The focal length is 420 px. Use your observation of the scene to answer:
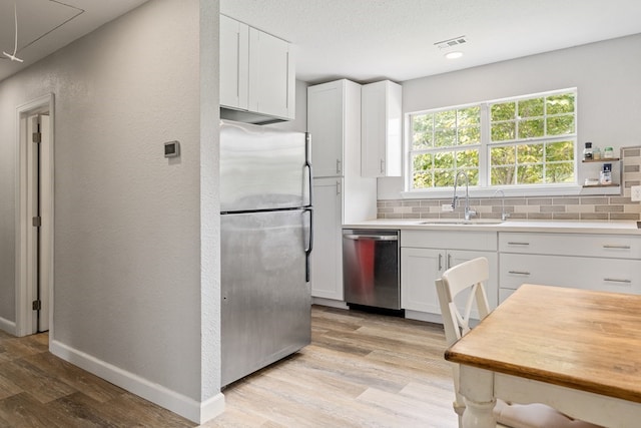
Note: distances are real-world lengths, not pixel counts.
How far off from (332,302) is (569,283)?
224 cm

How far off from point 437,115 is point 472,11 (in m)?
1.61

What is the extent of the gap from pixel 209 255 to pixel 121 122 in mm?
1090

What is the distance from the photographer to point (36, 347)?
10.8 ft

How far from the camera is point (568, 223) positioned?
3.48 metres

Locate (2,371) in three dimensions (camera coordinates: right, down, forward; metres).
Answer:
(-2.14, 1.06, 2.80)

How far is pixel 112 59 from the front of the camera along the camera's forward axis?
8.65ft

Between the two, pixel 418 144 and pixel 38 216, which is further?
pixel 418 144

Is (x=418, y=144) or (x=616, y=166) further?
(x=418, y=144)

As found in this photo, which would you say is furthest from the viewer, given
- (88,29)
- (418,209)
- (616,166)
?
(418,209)

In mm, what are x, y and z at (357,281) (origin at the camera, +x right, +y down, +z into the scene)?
(363, 666, 4133)

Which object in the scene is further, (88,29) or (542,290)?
(88,29)

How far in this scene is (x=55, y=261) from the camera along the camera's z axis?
10.2 ft

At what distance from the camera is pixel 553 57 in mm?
3656

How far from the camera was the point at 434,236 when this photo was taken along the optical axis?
366cm

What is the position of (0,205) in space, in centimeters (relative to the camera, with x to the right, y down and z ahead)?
(-294, -7, 382)

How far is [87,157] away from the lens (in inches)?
111

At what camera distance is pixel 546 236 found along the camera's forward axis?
314cm

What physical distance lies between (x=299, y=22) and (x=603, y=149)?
266cm

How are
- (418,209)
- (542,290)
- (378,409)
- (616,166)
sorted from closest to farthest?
(542,290)
(378,409)
(616,166)
(418,209)

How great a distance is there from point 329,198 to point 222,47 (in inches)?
75.7

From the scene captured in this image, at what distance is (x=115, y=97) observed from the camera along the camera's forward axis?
8.59 ft

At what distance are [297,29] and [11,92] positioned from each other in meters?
2.64
